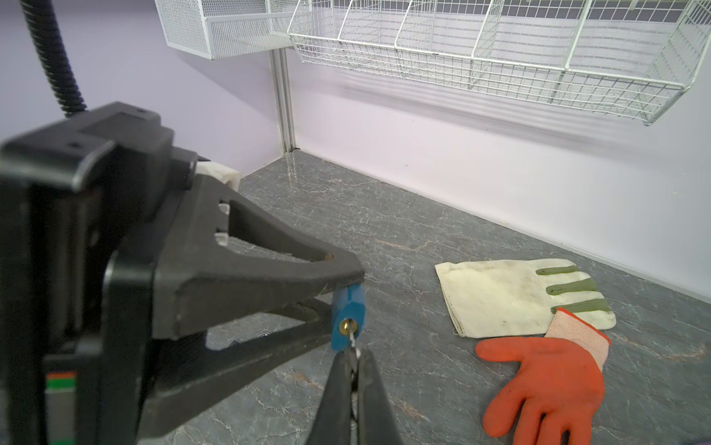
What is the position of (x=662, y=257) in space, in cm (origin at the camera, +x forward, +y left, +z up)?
(49.6, -54.1, -5.7)

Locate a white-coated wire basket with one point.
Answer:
(484, 38)

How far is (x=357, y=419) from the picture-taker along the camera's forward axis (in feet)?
0.217

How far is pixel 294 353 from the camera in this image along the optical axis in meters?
0.114

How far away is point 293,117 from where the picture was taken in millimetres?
830

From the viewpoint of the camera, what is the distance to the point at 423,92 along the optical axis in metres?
0.591

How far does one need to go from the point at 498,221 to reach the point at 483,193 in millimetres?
65

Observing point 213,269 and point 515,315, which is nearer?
point 213,269

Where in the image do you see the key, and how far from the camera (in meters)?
[354,329], 0.117 meters

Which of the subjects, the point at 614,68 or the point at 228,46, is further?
the point at 228,46

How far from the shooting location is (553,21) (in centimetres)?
41.8

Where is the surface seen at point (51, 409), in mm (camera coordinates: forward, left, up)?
(68, 74, -42)

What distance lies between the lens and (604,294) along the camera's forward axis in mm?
463

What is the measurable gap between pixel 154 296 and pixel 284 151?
2.820ft

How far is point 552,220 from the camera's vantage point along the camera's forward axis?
22.20 inches

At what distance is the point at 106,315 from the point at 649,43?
614 millimetres

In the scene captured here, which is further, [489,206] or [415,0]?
[489,206]

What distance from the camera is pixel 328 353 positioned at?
1.243 ft

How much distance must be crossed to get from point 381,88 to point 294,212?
0.338 metres
